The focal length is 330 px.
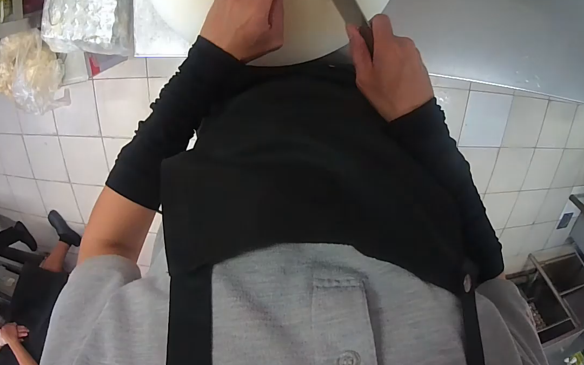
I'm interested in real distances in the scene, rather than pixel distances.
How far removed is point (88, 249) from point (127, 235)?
5.3cm

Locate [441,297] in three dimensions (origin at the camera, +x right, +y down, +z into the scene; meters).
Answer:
(0.101, 0.081, 0.201)

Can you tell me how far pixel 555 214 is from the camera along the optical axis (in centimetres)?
194.4

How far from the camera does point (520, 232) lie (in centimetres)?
199.3

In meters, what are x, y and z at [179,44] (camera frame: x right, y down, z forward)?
(-0.190, -0.229, 0.502)

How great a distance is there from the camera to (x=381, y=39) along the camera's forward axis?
32.3 centimetres

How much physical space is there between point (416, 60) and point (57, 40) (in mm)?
1090

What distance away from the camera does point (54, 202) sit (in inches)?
68.26

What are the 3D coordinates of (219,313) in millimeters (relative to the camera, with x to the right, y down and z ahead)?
(-42, 79, 184)

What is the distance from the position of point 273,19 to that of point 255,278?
301 mm

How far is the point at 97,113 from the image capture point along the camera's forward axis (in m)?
1.442

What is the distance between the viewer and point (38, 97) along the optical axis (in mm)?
855

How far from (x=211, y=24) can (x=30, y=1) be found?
1176 mm

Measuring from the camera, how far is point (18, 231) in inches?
75.88

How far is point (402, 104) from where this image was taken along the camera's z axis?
1.079ft

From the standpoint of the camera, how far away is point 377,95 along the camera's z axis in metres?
0.338
